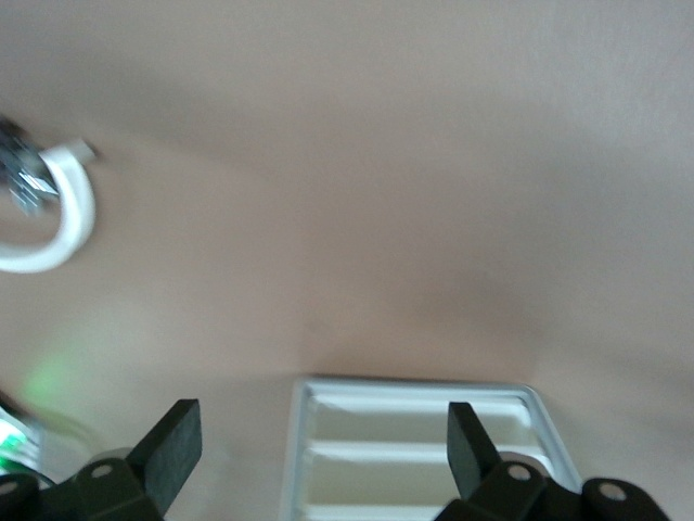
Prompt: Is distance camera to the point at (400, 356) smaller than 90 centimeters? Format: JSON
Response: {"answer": true}

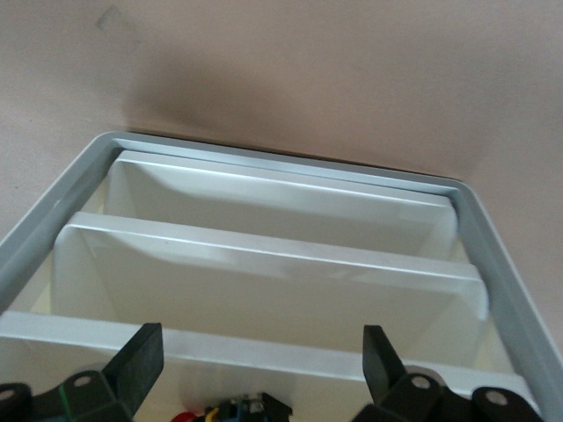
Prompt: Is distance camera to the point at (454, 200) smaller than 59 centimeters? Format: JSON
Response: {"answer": true}

